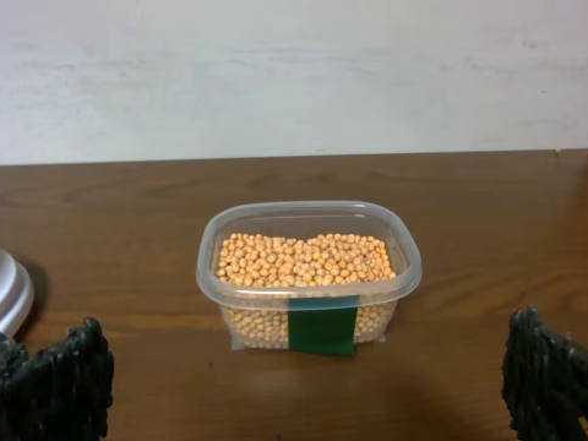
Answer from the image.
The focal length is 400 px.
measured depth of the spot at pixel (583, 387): 6.6 cm
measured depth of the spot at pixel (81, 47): 51.7 cm
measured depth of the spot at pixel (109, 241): 43.0 cm
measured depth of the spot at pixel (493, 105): 59.4 cm
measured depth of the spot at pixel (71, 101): 55.1 cm
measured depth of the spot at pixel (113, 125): 57.4 cm
